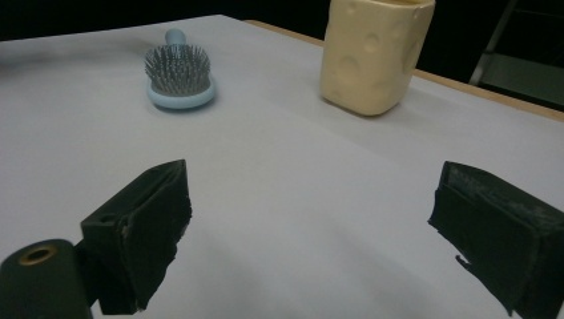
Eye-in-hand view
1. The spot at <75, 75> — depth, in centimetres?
The spot at <75, 75> sits about 36.0cm away.
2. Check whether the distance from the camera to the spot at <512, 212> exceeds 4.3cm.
yes
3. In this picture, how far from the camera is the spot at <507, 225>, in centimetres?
Looks like 6.2cm.
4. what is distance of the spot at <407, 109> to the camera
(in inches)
13.2in, roughly.
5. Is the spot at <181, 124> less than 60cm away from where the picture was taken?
yes
